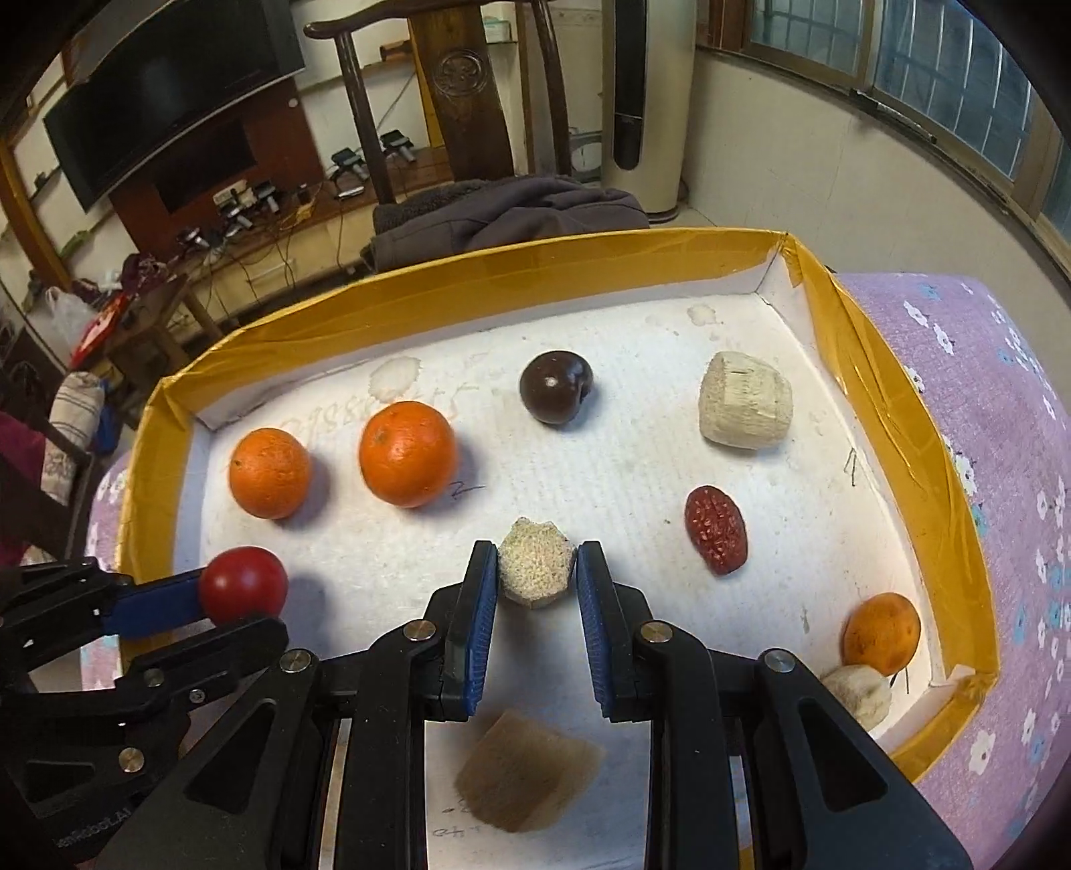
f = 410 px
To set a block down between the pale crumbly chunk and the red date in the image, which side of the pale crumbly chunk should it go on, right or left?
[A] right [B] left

A

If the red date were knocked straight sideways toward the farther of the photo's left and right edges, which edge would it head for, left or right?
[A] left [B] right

A

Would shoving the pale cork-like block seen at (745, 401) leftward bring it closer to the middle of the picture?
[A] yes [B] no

A

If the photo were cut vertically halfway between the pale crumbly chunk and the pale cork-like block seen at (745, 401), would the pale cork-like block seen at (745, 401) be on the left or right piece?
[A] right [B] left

A

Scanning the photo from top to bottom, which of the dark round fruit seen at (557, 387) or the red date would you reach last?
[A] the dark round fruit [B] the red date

B

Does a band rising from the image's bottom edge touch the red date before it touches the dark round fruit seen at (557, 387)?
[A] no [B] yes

B

